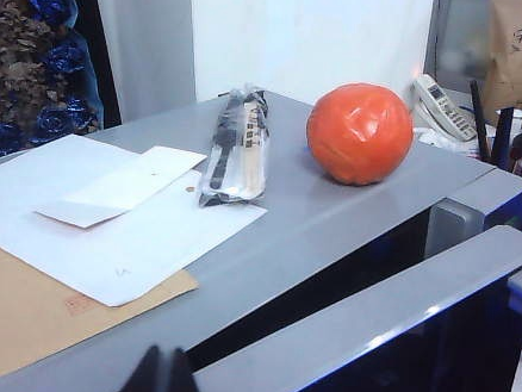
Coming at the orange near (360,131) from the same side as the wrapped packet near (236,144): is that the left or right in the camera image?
left
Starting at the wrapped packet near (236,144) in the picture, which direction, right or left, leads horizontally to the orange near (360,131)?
right
